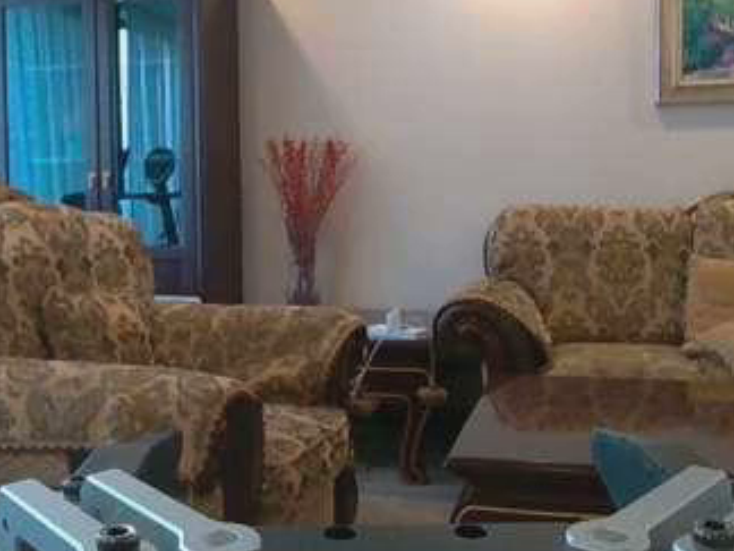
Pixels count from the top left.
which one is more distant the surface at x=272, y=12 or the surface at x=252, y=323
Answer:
surface at x=272, y=12
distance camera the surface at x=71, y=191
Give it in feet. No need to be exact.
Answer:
12
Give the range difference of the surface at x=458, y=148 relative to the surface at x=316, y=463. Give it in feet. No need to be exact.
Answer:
6
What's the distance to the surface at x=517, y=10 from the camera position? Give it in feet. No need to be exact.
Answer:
12
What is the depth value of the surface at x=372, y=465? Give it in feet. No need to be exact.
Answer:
11
